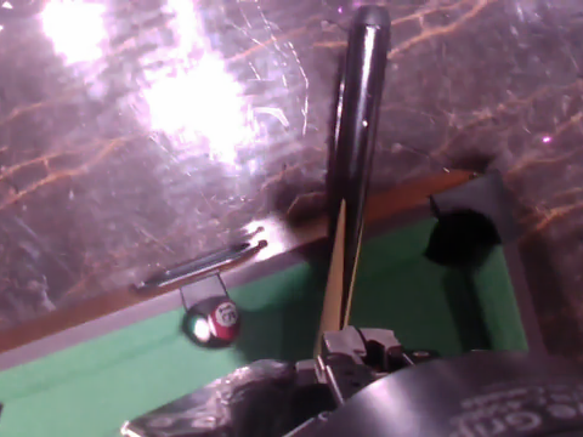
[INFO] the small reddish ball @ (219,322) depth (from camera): 29.7 cm
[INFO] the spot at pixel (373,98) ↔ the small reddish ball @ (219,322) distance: 15.1 cm
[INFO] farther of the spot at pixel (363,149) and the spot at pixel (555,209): the spot at pixel (555,209)
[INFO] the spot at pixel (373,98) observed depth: 31.4 cm
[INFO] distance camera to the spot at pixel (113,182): 32.2 cm
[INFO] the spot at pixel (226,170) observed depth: 33.1 cm
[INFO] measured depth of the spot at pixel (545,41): 35.3 cm
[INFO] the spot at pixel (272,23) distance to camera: 33.1 cm
